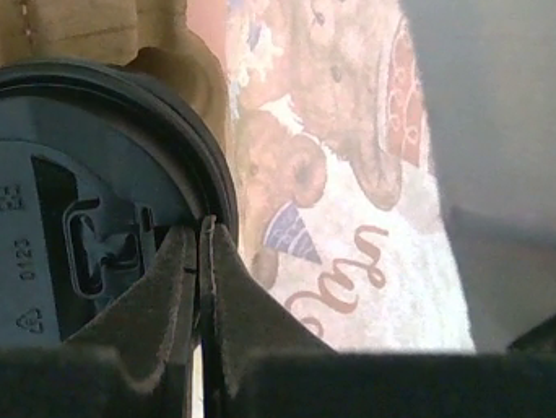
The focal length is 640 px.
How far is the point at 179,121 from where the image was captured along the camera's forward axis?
144mm

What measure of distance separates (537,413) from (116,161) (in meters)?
0.114

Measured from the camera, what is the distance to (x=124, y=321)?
8.6 cm

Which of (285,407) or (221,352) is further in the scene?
(221,352)

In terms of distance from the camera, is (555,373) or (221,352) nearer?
(555,373)

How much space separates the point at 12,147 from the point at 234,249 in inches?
2.20

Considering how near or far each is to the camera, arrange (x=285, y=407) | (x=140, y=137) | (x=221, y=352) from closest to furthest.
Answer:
1. (x=285, y=407)
2. (x=221, y=352)
3. (x=140, y=137)

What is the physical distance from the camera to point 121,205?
0.459ft

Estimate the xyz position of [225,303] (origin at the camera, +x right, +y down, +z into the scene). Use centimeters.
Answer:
(-0.8, 1.4, 9.4)

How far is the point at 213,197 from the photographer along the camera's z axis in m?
0.150

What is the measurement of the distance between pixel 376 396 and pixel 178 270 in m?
0.077

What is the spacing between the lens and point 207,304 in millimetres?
97

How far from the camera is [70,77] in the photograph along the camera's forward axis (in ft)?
0.449

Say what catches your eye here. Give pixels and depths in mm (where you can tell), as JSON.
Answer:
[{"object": "takeout coffee", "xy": [34, 225], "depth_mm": 142}, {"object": "bear-print paper bag", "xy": [335, 127]}]

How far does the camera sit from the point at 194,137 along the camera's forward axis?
5.72 inches

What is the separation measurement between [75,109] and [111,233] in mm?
29

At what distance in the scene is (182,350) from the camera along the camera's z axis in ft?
0.255

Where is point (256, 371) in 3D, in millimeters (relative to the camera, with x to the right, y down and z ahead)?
(-1, 9, 37)
